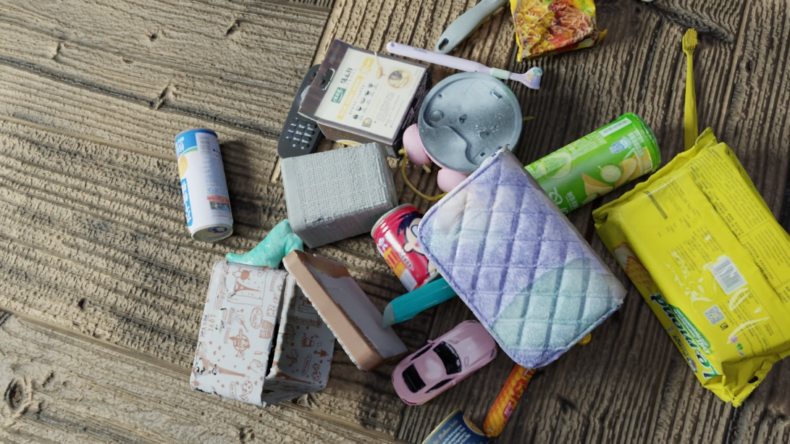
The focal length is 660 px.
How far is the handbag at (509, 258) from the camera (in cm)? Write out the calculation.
Edge pixels: (455, 187), (581, 339)
Real size ≈ 19.7 cm
Size in the image = √((581 − 455)² + (339 − 187)²) = 197 px
Depth = focal length × real size ÷ size in the image = 660 × 19.7 ÷ 197 = 66.0 cm
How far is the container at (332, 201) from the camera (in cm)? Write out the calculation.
Edge pixels: (286, 206), (395, 186)
Real size ≈ 12.8 cm
Size in the image = √((395 − 286)² + (206 − 186)²) = 111 px
Depth = focal length × real size ÷ size in the image = 660 × 12.8 ÷ 111 = 76.1 cm
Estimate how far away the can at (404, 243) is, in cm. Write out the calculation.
Edge pixels: (389, 210), (426, 283)
Real size ≈ 9.2 cm
Size in the image = √((426 − 389)² + (283 − 210)²) = 82 px
Depth = focal length × real size ÷ size in the image = 660 × 9.2 ÷ 82 = 74.0 cm
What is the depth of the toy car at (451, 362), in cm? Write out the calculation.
Edge pixels: (396, 393), (489, 332)
Real size ≈ 12.0 cm
Size in the image = √((489 − 396)² + (393 − 332)²) = 111 px
Depth = focal length × real size ÷ size in the image = 660 × 12.0 ÷ 111 = 71.4 cm
